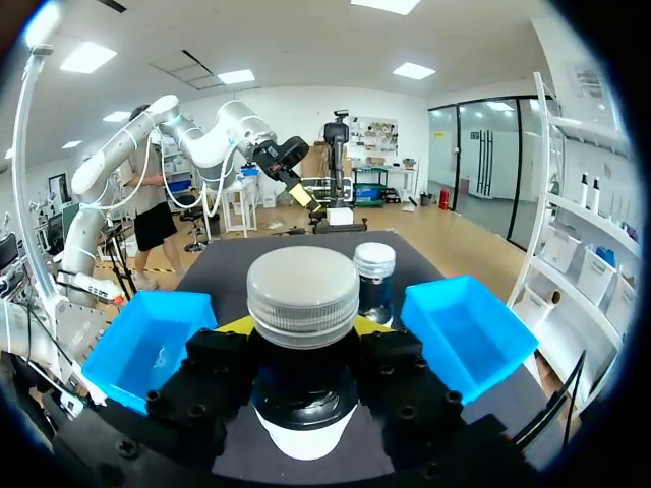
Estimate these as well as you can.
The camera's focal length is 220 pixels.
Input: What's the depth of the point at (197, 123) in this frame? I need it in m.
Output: approximately 3.622 m
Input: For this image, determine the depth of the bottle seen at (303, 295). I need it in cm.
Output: approximately 7.4 cm
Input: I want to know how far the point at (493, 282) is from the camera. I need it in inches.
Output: approximately 60.3 in
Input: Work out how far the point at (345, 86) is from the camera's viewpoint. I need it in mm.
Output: approximately 3724 mm
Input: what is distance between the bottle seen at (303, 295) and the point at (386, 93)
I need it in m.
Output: approximately 5.218 m
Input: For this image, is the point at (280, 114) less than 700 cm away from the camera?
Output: yes
